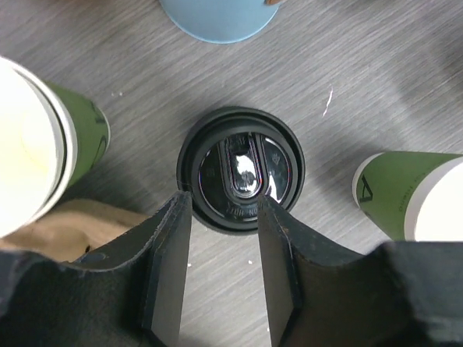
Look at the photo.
Distance from the end of the fingers to the round black lid at pixel (241, 155), please. I need it in m.

0.053m

tool tip to the green paper cup at pixel (419, 195), distance please
I need it in m.

0.115m

